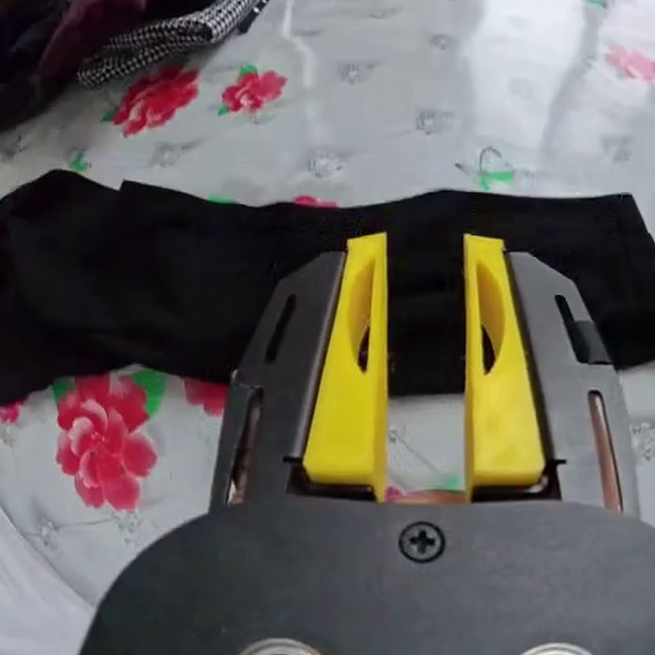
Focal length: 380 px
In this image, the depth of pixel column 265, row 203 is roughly 37.9 centimeters.
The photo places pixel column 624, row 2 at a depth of 34.5 centimeters.
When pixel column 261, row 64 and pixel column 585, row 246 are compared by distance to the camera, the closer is pixel column 585, row 246.
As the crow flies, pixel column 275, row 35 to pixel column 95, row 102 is 34.4 centimeters.
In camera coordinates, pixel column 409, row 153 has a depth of 35.5 centimeters.
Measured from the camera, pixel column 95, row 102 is 53.5 centimeters away.
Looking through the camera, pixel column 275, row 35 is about 47.1 centimeters away.
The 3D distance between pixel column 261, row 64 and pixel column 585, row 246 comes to 48.4 centimeters.
